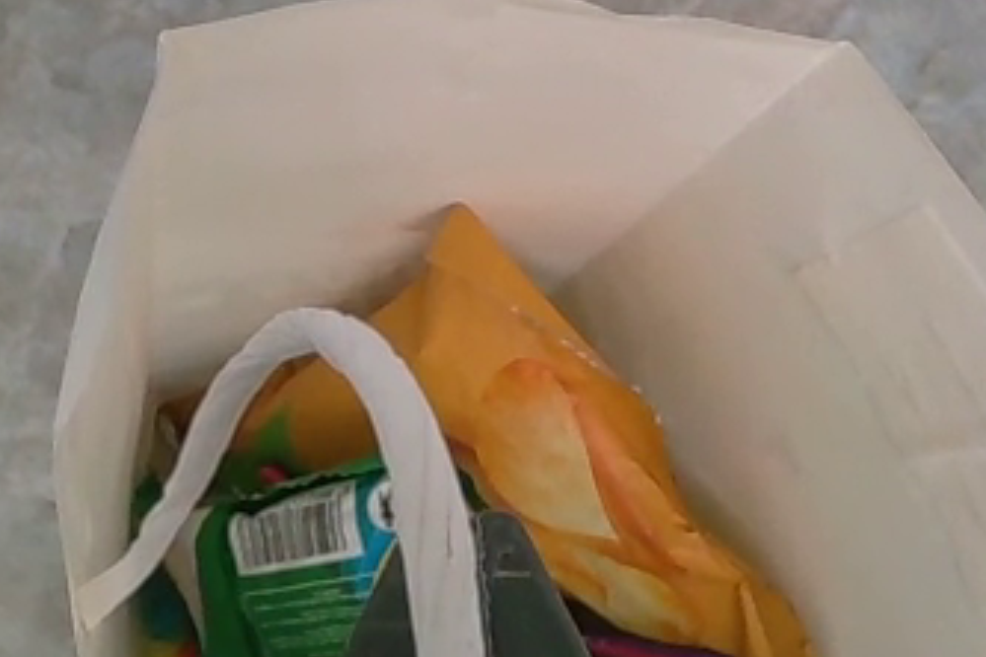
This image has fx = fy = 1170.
A crop window starts centred on the image; to bring it closer to the green packet at [250, 614], should it slide left or right?
Answer: Left
Seen from the camera, does reaching the green packet at [250, 614] from its left put the hand between the orange-yellow packet at [552, 436] and the green packet at [250, 614]?
Answer: No
